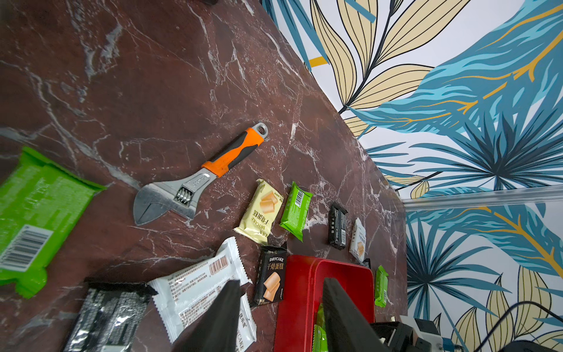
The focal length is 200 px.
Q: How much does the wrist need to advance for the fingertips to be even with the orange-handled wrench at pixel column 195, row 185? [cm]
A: Approximately 12.9 cm
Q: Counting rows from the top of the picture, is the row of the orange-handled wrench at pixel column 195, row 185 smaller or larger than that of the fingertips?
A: Smaller
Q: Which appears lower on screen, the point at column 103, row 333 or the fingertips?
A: The point at column 103, row 333
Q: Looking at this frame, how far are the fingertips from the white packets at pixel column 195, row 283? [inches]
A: Approximately 5.7 in
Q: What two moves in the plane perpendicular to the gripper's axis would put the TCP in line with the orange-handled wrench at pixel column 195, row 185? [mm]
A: 95 mm to the left, 21 mm down
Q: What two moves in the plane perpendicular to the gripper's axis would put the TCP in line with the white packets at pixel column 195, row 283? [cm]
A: 8.6 cm to the left, 9.3 cm down
